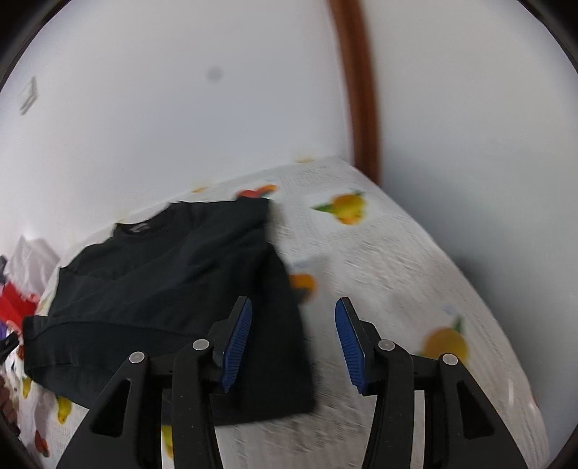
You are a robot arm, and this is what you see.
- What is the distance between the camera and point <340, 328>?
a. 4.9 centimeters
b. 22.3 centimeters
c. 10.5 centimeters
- c
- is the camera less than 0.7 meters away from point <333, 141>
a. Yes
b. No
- a
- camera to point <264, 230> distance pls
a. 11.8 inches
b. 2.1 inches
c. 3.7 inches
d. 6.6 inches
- a
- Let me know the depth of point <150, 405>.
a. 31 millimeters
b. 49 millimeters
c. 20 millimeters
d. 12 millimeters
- b
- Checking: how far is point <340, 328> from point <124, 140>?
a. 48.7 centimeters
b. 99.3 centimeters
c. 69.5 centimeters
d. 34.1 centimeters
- a
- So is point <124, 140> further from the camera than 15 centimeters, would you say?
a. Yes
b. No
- a
